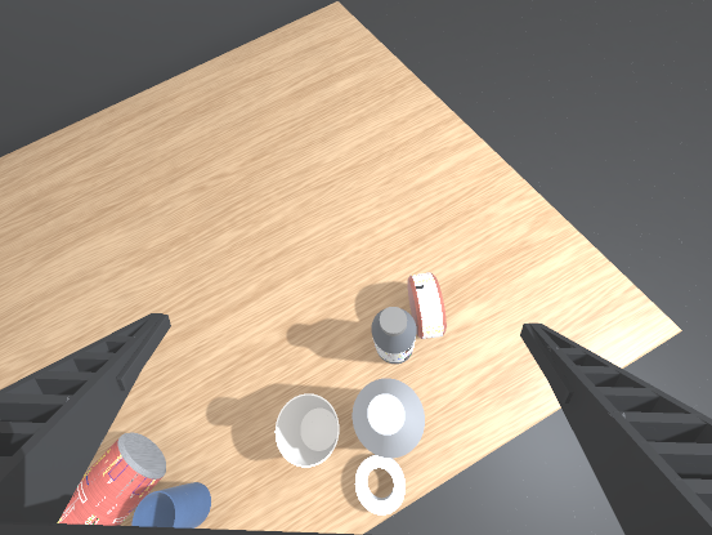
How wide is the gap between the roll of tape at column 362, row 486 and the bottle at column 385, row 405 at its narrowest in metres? 0.006 meters
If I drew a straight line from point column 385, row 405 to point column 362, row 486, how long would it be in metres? 0.201 meters
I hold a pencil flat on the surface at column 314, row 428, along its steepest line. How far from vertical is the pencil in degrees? 90 degrees
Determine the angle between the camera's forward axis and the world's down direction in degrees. 24 degrees
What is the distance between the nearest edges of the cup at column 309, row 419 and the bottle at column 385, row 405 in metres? 0.023 meters
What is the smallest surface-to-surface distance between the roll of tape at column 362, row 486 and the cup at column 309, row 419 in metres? 0.037 meters
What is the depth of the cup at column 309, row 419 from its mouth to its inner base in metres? 0.070 meters
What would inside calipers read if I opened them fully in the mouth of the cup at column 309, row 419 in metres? 0.071 meters
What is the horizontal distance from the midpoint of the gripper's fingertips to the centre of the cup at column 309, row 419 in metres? 0.094 meters
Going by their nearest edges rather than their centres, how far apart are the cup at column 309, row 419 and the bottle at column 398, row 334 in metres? 0.085 meters
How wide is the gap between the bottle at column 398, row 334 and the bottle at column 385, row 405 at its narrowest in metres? 0.035 meters
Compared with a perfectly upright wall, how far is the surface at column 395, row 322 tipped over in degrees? 89 degrees
